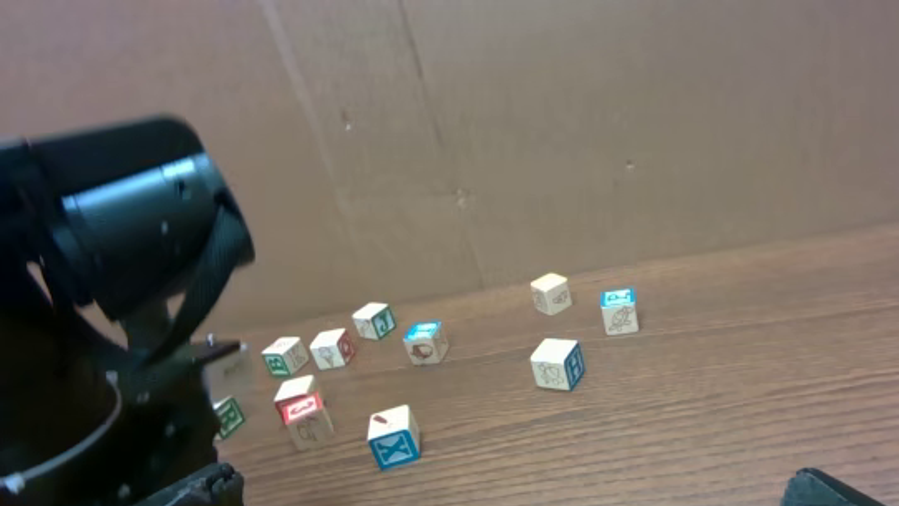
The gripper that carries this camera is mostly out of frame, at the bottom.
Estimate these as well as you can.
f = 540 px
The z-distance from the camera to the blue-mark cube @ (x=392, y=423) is 40 cm.
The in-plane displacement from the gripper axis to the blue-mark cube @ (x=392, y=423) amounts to 10 cm left and 18 cm down.
